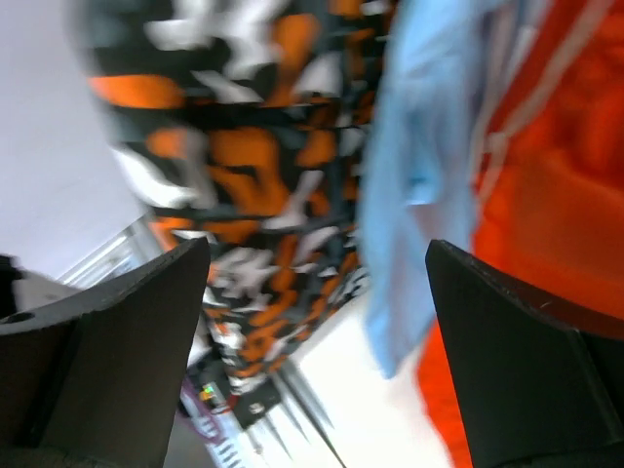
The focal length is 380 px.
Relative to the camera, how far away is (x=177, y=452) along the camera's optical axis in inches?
20.97

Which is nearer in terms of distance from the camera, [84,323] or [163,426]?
[84,323]

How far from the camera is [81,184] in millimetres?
570

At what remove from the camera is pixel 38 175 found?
51.3 centimetres

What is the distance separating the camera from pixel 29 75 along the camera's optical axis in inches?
16.69

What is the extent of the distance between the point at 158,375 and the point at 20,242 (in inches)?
24.08

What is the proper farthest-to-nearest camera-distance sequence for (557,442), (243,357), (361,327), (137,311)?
(361,327) > (243,357) > (137,311) > (557,442)

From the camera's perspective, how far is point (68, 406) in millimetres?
70

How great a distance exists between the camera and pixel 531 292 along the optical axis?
9.0 cm

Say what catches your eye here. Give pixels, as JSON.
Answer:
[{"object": "light blue shorts", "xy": [419, 175]}, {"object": "camouflage shorts", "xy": [253, 166]}]

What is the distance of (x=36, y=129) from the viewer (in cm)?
46.9

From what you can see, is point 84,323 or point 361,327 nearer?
point 84,323

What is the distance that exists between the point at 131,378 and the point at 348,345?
1.568ft

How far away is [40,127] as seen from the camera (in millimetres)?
471

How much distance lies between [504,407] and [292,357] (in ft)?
1.604

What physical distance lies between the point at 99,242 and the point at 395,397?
57.2 cm

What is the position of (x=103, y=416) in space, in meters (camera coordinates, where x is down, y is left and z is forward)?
(0.042, 0.047, 0.082)

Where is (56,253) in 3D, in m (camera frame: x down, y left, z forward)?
(0.044, 0.441, 0.625)
